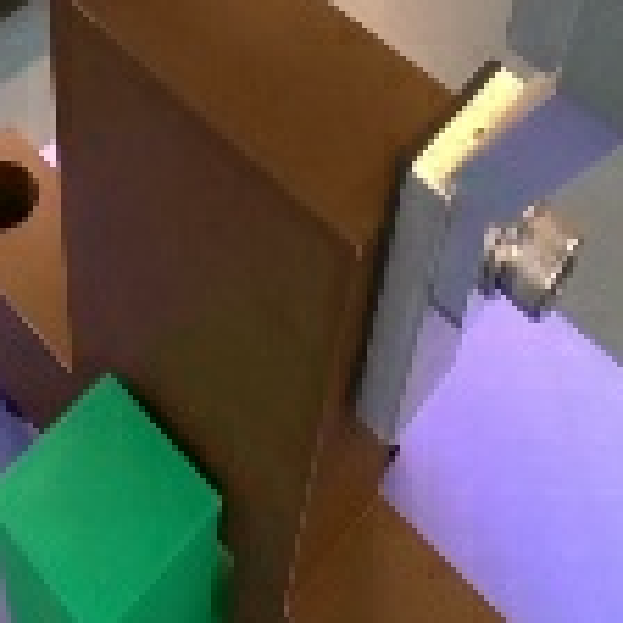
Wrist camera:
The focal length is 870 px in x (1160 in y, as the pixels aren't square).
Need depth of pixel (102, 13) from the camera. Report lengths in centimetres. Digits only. 13.6
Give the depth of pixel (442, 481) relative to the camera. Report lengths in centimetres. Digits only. 22.9
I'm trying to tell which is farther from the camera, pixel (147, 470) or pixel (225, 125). pixel (147, 470)
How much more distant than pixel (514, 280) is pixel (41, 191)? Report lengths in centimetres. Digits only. 10.6
